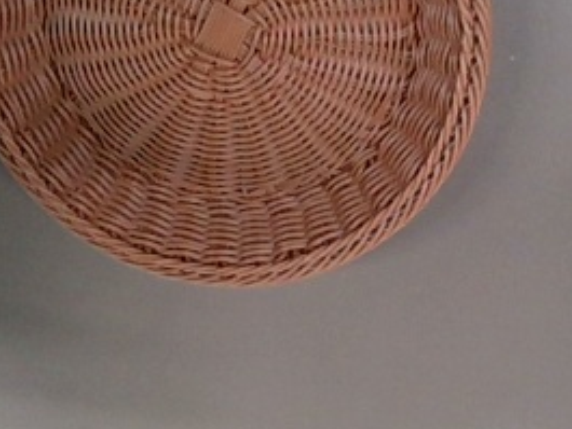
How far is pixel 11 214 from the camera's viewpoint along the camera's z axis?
1.876 feet

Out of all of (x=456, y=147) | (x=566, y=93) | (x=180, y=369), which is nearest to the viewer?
(x=456, y=147)

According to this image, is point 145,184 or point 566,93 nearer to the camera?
point 566,93

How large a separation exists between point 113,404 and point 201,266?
17.7 centimetres

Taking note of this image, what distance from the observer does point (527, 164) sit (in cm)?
52.0

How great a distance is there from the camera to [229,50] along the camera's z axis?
1.634 ft

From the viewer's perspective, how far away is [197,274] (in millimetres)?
516

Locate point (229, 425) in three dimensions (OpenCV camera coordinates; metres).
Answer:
(-0.042, 0.159, 0.629)

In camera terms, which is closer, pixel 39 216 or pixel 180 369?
pixel 39 216

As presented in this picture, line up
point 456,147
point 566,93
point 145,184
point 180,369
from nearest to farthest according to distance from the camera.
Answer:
point 456,147
point 566,93
point 145,184
point 180,369

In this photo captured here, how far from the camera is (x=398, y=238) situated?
1.803 feet

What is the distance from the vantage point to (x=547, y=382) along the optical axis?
23.07 inches

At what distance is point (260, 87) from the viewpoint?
0.51m

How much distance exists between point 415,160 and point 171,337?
9.10 inches

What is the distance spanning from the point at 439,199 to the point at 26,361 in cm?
32.5

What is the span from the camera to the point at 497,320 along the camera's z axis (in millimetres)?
569

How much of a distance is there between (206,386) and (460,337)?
0.19m

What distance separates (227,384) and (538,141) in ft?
0.92

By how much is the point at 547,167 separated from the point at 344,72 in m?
0.14

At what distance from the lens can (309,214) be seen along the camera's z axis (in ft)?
1.70

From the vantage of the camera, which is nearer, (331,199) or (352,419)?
(331,199)

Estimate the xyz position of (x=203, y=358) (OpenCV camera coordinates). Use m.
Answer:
(-0.059, 0.104, 0.607)

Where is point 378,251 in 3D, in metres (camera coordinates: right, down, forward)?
(0.062, 0.024, 0.555)
